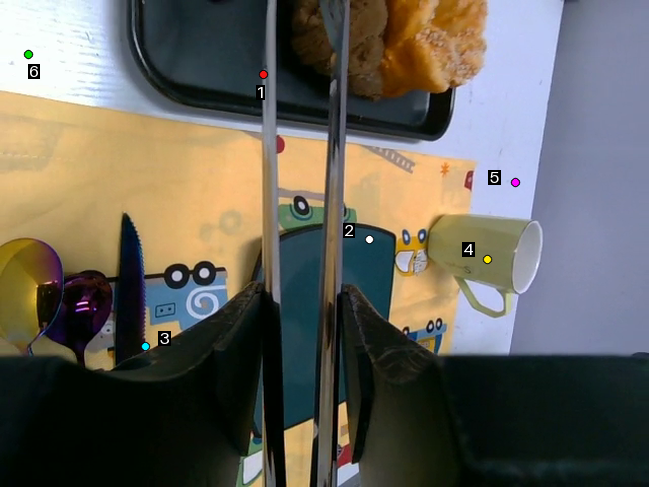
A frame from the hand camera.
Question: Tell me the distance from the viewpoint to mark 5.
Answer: 25 inches

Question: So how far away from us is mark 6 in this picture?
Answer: 8 inches

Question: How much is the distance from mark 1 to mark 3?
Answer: 8 inches

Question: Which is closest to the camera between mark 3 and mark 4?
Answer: mark 3

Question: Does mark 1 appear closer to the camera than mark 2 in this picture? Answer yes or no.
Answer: yes

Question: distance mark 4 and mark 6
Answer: 17 inches

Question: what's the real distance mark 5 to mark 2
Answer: 15 inches

